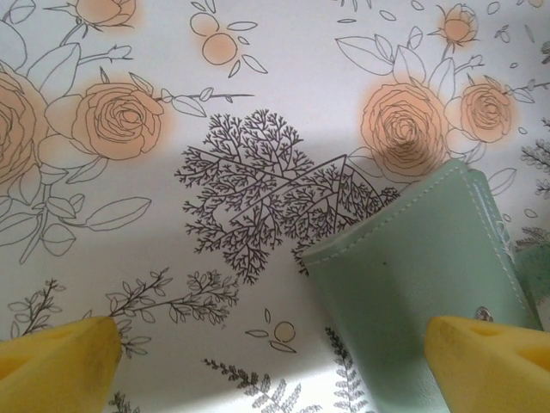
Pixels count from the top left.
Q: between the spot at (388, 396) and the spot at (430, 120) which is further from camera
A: the spot at (430, 120)
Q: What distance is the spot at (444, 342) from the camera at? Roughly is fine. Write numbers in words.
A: nine centimetres
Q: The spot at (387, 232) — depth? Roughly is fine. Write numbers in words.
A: ten centimetres
